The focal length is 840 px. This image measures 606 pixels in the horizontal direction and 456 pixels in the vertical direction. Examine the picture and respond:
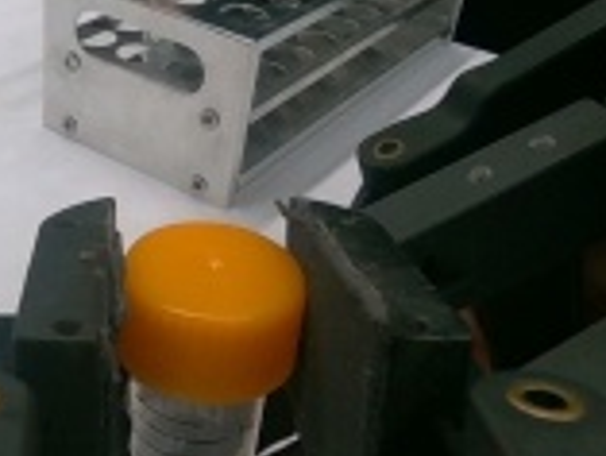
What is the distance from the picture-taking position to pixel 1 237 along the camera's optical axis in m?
0.30

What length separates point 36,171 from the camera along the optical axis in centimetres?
34.4

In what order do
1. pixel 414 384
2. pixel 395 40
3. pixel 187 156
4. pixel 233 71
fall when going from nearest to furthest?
pixel 414 384
pixel 233 71
pixel 187 156
pixel 395 40

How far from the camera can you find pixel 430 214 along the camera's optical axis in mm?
140

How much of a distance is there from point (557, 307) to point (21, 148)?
26.0 cm

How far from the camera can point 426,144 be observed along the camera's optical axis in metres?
0.15

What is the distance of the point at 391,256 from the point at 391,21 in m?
0.34

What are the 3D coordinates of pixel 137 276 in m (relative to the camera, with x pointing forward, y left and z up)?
(0.098, 0.020, -0.006)

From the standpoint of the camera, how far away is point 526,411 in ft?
0.24

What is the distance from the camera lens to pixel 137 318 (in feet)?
0.31

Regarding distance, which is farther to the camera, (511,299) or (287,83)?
(287,83)

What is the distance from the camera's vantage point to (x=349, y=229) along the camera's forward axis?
10.4 cm

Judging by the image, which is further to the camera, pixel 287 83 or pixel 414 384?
pixel 287 83

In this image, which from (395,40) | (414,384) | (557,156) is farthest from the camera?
(395,40)

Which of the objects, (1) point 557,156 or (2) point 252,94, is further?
(2) point 252,94

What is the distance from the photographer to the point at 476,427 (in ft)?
0.24

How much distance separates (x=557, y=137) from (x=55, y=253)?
8.8 cm

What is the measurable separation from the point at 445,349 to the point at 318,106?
0.32 m

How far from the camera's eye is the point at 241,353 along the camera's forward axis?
96 millimetres

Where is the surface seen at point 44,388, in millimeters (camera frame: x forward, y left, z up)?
(74, 24, -15)

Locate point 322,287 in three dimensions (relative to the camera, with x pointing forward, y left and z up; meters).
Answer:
(0.098, -0.002, -0.007)

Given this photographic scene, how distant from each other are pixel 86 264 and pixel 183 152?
25.7cm

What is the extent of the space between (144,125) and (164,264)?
25.4 cm
